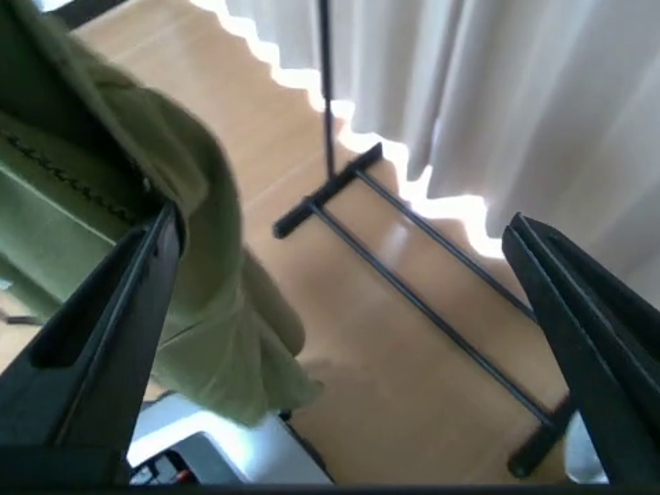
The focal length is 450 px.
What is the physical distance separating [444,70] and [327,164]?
17.00 inches

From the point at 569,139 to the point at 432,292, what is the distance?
44.5cm

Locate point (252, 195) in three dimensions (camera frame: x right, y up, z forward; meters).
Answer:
(-0.216, 0.142, 1.237)

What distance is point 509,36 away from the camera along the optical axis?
712 millimetres

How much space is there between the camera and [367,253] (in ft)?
3.671

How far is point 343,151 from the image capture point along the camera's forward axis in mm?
1229

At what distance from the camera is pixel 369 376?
3.318 ft

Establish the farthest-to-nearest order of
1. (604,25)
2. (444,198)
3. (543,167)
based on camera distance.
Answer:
(444,198), (543,167), (604,25)

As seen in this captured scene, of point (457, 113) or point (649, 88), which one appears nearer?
point (649, 88)

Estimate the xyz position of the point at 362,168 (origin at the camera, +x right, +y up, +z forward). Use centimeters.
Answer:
(8.4, 20.9, 120.0)

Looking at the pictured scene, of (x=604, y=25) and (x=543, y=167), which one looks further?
(x=543, y=167)

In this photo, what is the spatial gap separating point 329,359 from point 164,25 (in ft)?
4.175

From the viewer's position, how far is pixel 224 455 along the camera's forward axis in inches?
28.48

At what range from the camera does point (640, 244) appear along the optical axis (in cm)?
83.3

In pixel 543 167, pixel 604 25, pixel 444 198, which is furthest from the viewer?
pixel 444 198

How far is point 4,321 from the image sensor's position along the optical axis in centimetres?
111.3

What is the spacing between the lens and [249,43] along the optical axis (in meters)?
1.400

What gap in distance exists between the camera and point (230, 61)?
56.02 inches

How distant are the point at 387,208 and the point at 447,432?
54.3 cm

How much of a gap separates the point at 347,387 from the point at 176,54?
1.193 m

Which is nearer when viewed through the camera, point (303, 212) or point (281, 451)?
point (281, 451)

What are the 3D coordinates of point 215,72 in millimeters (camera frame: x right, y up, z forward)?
(-367, 559, 1419)

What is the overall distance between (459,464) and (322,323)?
41.4cm
